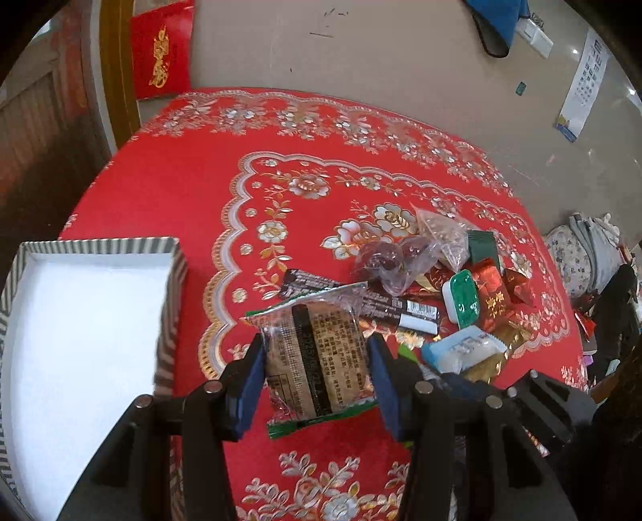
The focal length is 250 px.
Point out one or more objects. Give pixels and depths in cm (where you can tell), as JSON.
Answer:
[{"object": "red candy packet", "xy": [492, 297], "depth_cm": 20.8}, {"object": "clear cracker packet", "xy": [315, 353]}, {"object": "red tablecloth", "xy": [169, 192], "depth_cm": 22.5}]

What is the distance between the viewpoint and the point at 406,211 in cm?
28.6

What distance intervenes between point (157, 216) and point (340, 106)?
44.1 centimetres

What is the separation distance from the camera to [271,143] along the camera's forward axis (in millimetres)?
304

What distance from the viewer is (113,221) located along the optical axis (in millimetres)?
192

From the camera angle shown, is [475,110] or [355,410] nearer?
[355,410]

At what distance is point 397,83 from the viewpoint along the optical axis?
1.420ft

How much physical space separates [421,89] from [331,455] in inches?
27.72

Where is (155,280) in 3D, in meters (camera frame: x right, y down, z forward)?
(-0.133, 0.004, 0.171)

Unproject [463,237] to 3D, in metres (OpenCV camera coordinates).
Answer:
(0.161, -0.042, 0.234)

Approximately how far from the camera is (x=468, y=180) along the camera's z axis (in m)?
0.394

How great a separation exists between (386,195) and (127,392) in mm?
339

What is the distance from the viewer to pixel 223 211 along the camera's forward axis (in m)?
0.225

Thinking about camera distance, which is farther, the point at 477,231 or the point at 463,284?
the point at 477,231

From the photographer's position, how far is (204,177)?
246mm

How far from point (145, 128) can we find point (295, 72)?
0.346 m

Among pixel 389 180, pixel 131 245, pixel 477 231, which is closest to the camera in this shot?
pixel 131 245

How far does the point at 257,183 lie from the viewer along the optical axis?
255 millimetres
